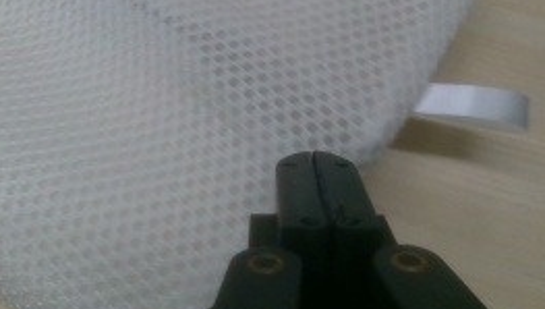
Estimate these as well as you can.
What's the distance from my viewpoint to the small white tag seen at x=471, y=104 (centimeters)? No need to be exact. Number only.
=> 14
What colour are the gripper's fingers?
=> black
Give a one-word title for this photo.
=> Mesh
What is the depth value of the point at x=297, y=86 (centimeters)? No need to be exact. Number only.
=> 14
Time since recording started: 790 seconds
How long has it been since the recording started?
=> 790 seconds
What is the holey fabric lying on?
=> a light wood-look surface
